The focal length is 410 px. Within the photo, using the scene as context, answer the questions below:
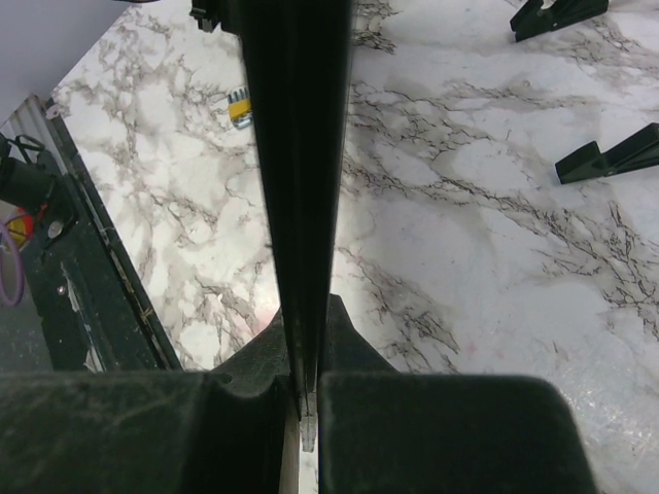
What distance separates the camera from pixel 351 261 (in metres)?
0.359

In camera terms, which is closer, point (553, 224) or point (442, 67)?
point (553, 224)

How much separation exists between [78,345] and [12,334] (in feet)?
0.458

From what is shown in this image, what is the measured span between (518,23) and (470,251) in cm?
20.7

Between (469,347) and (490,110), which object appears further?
(490,110)

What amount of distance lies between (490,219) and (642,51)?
6.97 inches

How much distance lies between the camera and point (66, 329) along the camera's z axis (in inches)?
19.18

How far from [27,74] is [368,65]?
2.259 feet

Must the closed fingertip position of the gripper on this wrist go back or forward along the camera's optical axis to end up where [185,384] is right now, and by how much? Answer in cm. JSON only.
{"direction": "back", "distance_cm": 11.5}

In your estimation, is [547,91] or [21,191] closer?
[547,91]

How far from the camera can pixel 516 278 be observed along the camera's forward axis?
0.977 feet

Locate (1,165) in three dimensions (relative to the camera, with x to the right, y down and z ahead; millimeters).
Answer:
(-443, -113, 535)

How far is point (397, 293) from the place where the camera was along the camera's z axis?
1.088ft

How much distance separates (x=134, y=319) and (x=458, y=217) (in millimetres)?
360

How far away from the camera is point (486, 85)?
14.25 inches

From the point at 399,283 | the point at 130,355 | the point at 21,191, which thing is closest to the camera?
the point at 399,283

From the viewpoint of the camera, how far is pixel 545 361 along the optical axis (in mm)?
273

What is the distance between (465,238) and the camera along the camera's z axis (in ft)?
1.062

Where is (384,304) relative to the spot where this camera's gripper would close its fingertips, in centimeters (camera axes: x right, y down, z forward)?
(4.9, 2.6, 18.5)

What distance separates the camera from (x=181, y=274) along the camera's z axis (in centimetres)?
44.0

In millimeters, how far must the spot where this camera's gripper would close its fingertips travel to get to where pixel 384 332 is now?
189

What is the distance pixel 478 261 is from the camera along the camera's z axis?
31.4cm

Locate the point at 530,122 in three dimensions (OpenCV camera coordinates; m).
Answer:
(0.165, -0.105, 0.333)

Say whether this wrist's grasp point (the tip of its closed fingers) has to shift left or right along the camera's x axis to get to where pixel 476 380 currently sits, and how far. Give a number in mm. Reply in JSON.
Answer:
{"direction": "right", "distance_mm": 18}

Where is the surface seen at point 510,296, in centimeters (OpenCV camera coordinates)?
(13.1, 3.5, 29.6)

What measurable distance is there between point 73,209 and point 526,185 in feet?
1.888

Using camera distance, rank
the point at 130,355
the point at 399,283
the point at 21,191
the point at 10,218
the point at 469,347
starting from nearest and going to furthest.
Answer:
the point at 469,347
the point at 399,283
the point at 130,355
the point at 21,191
the point at 10,218
